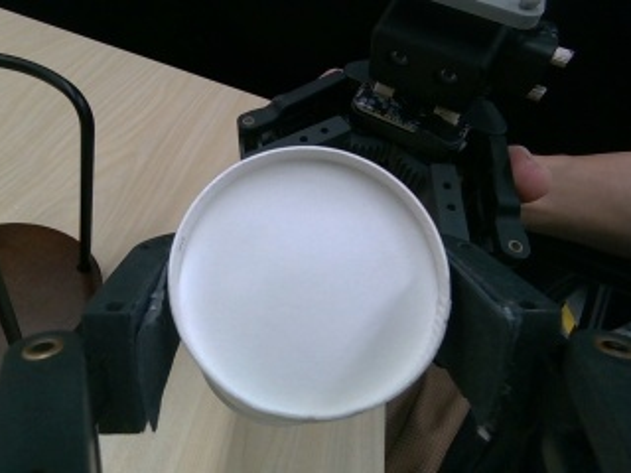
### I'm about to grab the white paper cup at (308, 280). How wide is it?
~5.2 cm

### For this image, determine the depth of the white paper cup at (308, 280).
~8.2 cm

